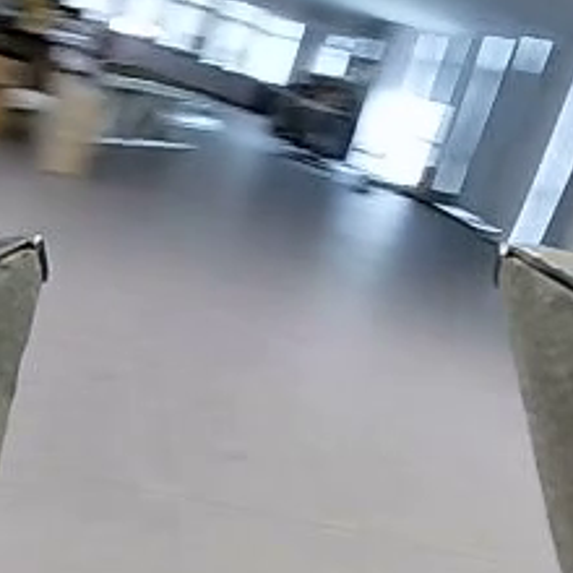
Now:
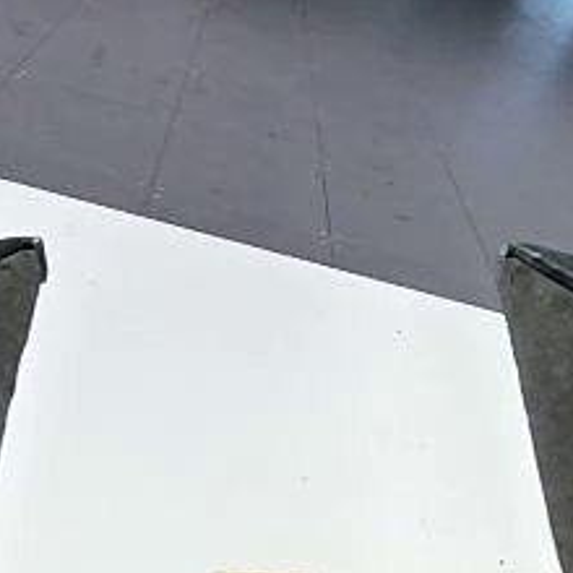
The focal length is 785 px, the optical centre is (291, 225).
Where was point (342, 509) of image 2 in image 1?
out of view
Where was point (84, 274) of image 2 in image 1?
out of view
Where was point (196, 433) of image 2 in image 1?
out of view
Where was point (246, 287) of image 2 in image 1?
out of view
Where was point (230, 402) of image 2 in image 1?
out of view
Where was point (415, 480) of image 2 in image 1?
out of view
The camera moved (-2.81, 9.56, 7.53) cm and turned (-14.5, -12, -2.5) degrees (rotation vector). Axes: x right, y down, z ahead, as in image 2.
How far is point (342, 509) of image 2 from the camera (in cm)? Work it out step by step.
In image 1: out of view, so can't triangulate
Depth by eye ~ 32.3 cm
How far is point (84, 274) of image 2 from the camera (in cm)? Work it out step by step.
In image 1: out of view, so can't triangulate
Depth by eye ~ 40.3 cm
